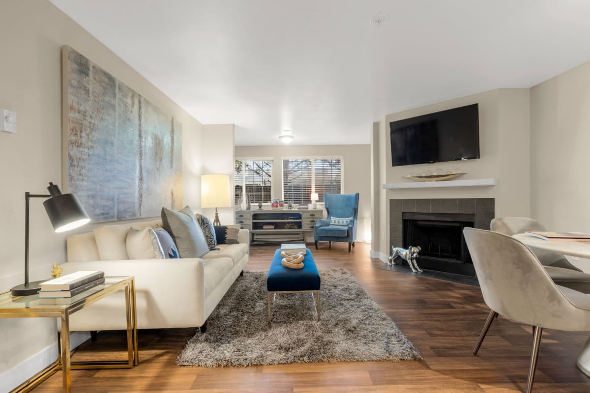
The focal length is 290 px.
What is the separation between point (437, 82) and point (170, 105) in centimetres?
331

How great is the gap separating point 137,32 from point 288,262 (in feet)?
7.36

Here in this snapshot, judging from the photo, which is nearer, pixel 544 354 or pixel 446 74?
pixel 544 354

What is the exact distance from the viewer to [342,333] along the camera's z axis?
86.0 inches

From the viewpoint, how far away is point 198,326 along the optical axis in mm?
1969

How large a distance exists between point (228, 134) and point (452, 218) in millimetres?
3782

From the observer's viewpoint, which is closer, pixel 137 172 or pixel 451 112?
pixel 137 172

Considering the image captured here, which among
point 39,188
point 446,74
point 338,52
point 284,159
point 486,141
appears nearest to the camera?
point 39,188

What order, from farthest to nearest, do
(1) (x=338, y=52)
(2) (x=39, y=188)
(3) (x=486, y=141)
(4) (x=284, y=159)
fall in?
(4) (x=284, y=159) > (3) (x=486, y=141) > (1) (x=338, y=52) > (2) (x=39, y=188)

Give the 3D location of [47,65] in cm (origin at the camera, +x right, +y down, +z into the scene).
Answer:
(-160, -85, 187)

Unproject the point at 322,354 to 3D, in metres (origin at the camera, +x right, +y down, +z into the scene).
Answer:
(0.18, 1.04, 1.90)

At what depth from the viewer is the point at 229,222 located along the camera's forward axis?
4969 mm

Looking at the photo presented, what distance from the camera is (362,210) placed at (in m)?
7.01

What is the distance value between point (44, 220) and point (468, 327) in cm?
318

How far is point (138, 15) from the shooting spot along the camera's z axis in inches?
80.5

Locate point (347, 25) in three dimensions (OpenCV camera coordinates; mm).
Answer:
(404, -1304, 2199)

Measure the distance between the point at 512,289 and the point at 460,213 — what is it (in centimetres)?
272

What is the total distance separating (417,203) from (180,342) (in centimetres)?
367

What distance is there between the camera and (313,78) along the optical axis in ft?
10.4

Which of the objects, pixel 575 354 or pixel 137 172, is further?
pixel 137 172

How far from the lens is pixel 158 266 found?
1917mm

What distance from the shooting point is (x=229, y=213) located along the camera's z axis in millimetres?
5000

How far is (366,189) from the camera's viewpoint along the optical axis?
7090 millimetres
